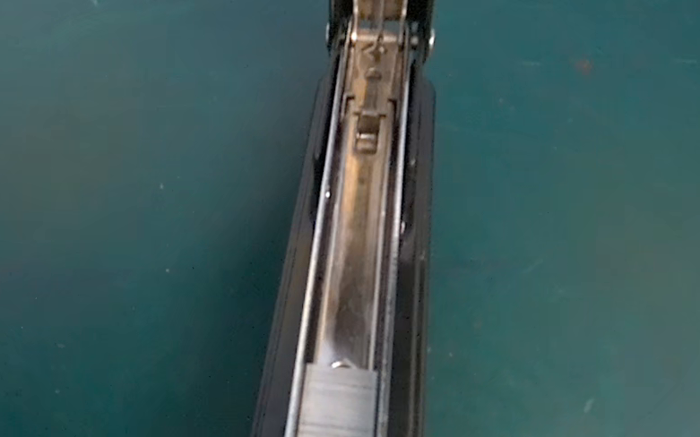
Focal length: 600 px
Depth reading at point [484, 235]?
15.9 centimeters
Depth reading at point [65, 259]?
13.5 centimeters
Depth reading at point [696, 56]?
20.1 centimeters
